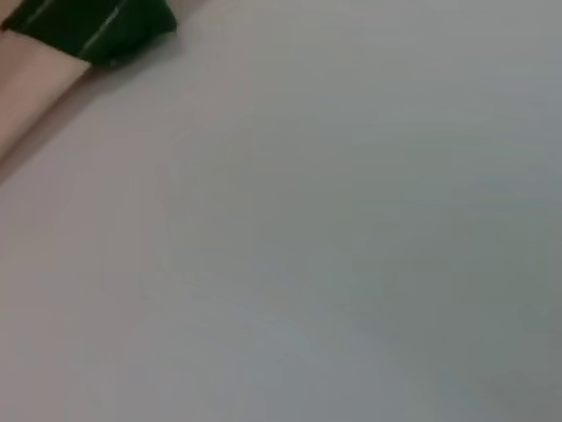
Which one is farther, camera-wise: pixel (287, 115) or pixel (493, 412)?
pixel (287, 115)
Along the viewing direction, how far away is pixel (212, 109), in mm? Leave out the unit.
286
Of the two, pixel (215, 117) and pixel (148, 304), which one is farther back?
pixel (215, 117)
Compute the depth of pixel (224, 98) in camera coordinates. Answer in mm. Leave out the unit.
289
How far does pixel (218, 237) lie from the point of view of this shot, in mm? Leave out the unit.
254
